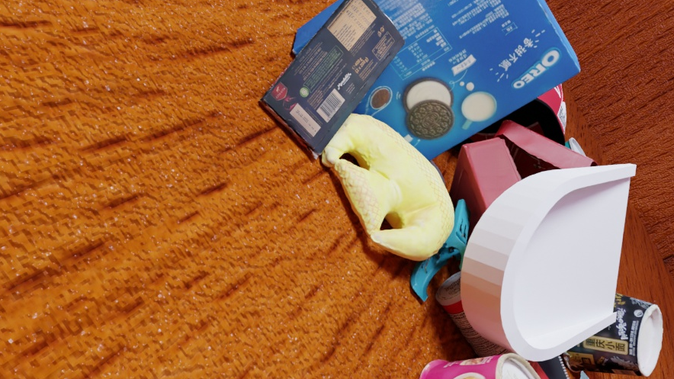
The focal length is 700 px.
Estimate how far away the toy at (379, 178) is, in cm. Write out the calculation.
Edges: (348, 116), (434, 255)
Real size ≈ 16.5 cm
Size in the image = √((434 − 348)² + (255 − 116)²) = 163 px
Distance from the camera = focal length × real size ÷ size in the image = 700 × 16.5 ÷ 163 = 70.9 cm
